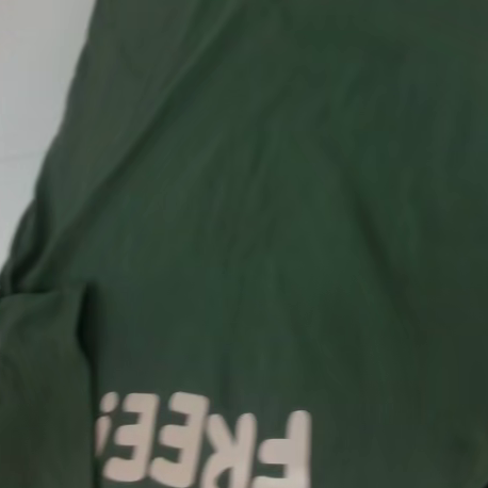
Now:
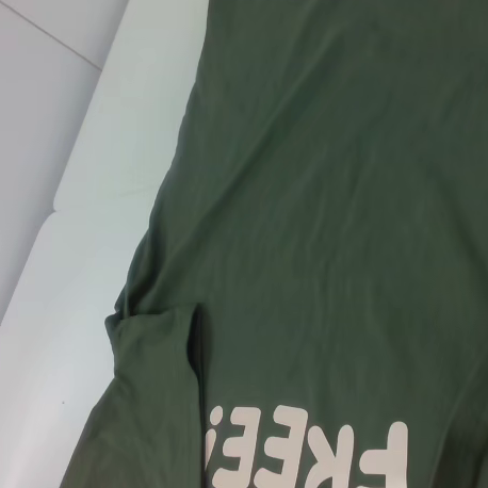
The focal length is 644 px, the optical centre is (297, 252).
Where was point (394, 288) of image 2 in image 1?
[298, 275]
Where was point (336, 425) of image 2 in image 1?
[236, 413]
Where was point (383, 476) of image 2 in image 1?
[283, 466]
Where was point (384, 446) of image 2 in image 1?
[286, 436]
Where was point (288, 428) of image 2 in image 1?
[186, 416]
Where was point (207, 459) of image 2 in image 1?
[98, 448]
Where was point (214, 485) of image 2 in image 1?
[107, 475]
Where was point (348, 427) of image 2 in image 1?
[249, 416]
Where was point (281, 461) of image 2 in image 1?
[179, 450]
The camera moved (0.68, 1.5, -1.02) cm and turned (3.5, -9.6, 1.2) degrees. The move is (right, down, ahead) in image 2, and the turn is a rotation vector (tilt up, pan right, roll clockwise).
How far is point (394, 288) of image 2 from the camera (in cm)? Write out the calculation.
Same point in image 1: (298, 275)
Lens distortion: small
Corrected for the turn = (298, 275) rotated by (-3.5, 9.6, -1.2) degrees = (408, 314)
Disparity in y = 314 − 288 = 26 px
Pixels from centre = 314 − 252 = 62 px
Depth = (focal length × move down − pixels from centre × move ahead) / disparity = (644 × 1.5 − 62 × (-1.02)) / 26 = (966 − (-63.24)) / 26 = 1029.24 / 26 = 39.6 cm
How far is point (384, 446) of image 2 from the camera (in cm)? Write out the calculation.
Same point in image 1: (286, 436)
Lens distortion: small
Corrected for the turn = (286, 436) rotated by (-3.5, 9.6, -1.2) degrees = (400, 481)
Disparity in y = 481 − 446 = 35 px
Pixels from centre = 481 − 252 = 229 px
Depth = (focal length × move down − pixels from centre × move ahead) / disparity = (644 × 1.5 − 229 × (-1.02)) / 35 = (966 − (-233.58)) / 35 = 1199.58 / 35 = 34.3 cm
